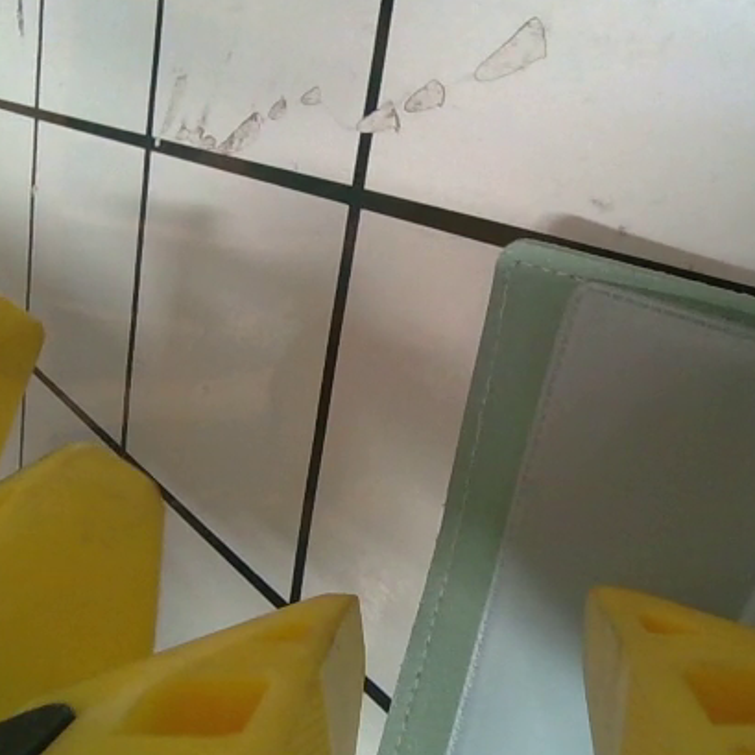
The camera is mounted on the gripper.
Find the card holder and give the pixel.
(733, 466)
